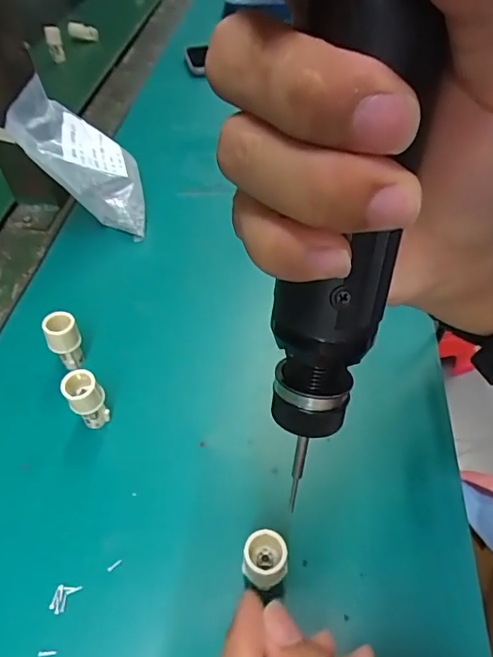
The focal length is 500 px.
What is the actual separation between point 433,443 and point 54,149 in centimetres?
34.5

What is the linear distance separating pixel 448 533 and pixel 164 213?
32.7 cm

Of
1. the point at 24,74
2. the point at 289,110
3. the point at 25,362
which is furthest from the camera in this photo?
the point at 24,74

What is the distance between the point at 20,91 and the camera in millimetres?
379

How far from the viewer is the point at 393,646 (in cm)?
22.8

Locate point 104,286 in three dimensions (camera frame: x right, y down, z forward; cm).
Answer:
(-11.0, -3.2, 38.5)

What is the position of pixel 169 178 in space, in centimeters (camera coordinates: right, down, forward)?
(-7.4, -14.5, 48.2)

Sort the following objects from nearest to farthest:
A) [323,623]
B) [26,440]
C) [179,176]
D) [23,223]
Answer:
[323,623], [26,440], [23,223], [179,176]

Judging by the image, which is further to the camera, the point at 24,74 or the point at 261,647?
the point at 24,74

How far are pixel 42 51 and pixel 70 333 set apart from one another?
614mm

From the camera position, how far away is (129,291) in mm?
381

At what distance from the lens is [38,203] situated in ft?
1.450

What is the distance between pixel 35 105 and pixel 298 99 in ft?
1.171

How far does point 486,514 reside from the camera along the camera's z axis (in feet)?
1.413

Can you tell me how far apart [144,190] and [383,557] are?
0.351 meters

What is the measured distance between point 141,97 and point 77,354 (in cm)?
38.4

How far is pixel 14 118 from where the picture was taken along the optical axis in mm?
366

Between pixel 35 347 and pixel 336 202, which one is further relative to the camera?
pixel 35 347

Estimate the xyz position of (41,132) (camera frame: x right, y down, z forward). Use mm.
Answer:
(-160, -152, 388)

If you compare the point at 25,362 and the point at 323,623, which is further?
the point at 25,362

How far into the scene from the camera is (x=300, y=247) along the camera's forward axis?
12.3 centimetres

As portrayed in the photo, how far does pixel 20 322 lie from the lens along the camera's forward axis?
361 mm

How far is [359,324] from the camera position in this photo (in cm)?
14.0
